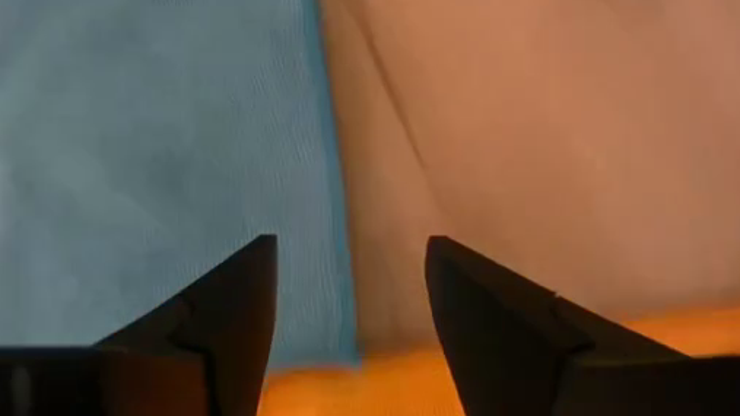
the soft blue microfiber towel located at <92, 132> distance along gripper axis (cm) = 10.2
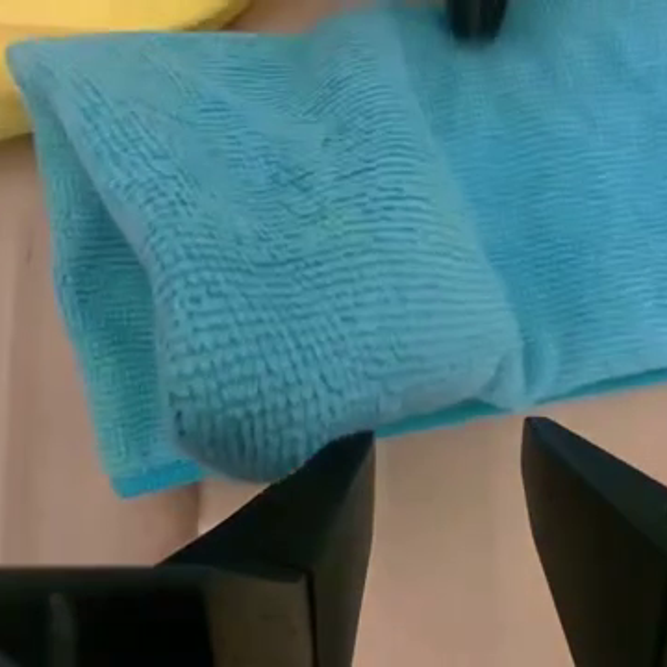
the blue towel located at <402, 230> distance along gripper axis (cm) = 2.4
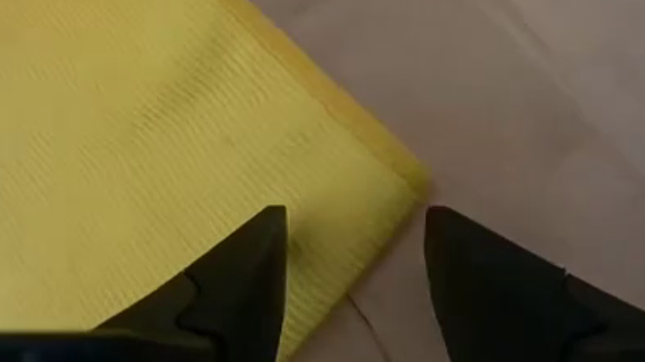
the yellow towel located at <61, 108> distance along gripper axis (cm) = 4.0
